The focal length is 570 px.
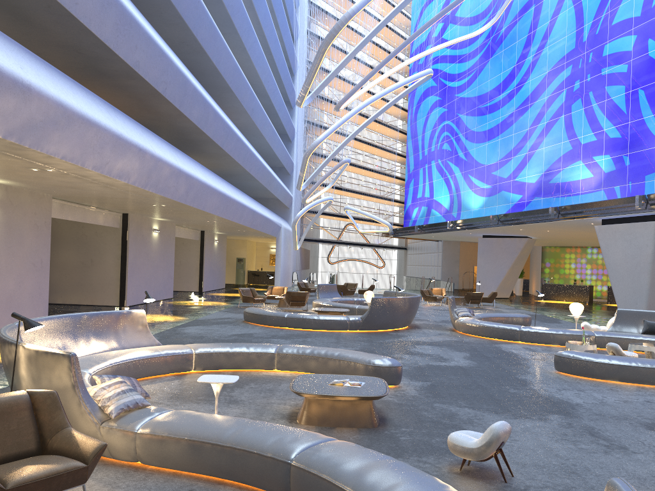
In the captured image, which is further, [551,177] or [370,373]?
[551,177]

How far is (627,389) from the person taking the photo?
9.22 meters

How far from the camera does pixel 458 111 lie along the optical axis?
1480 inches

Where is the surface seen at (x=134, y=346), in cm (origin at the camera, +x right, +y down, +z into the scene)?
(-308, 130, 907)

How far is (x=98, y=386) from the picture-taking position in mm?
5237

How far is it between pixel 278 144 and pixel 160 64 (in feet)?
69.9

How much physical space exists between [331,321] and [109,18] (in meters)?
8.85

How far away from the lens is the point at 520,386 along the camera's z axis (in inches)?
359

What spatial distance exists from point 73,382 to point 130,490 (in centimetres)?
114

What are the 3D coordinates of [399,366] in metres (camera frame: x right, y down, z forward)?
(1.10, 1.55, 8.65)

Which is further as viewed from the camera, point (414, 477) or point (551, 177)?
point (551, 177)

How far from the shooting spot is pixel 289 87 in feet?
130

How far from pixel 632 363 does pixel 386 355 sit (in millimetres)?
4509

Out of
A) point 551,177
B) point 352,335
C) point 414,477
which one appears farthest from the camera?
point 551,177

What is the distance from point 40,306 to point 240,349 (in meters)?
8.27

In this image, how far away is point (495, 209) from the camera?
107 feet

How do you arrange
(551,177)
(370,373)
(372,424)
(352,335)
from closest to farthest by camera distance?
1. (372,424)
2. (370,373)
3. (352,335)
4. (551,177)

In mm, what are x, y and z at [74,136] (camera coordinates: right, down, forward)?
(-4277, -2172, 9586)

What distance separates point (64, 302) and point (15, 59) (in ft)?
48.1

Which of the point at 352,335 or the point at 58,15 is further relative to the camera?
the point at 352,335

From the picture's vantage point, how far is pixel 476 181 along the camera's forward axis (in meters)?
35.0

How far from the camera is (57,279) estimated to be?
68.6ft

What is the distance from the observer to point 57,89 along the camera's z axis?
8.94m
